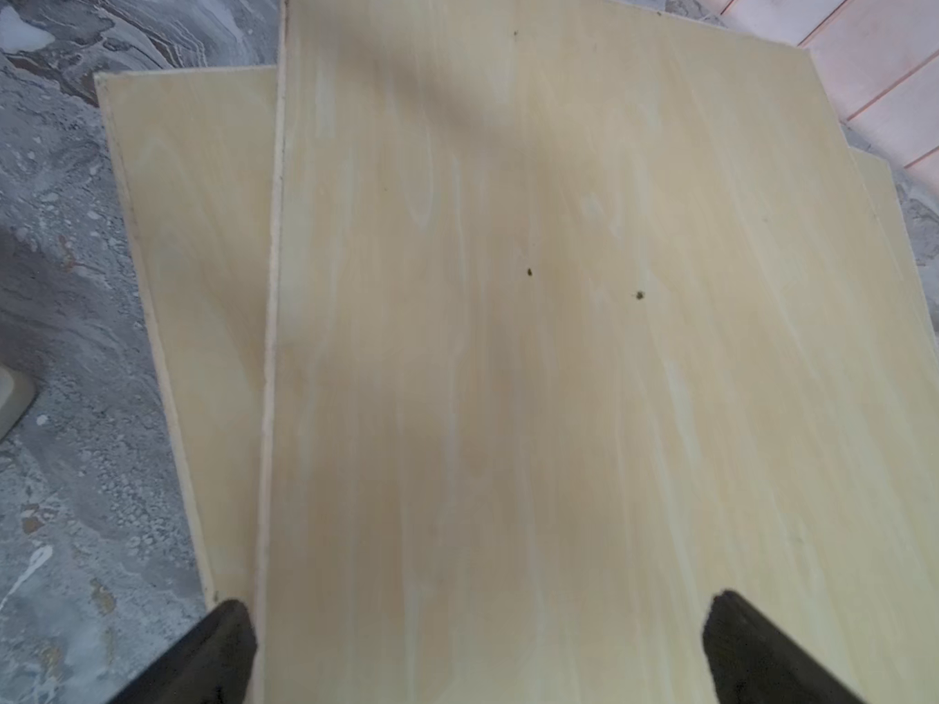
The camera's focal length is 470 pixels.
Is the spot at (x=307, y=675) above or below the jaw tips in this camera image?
below
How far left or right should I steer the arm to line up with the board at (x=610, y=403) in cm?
right 4.9 cm
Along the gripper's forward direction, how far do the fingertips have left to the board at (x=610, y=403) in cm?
8.5 cm
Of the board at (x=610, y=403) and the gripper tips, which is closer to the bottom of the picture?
the gripper tips
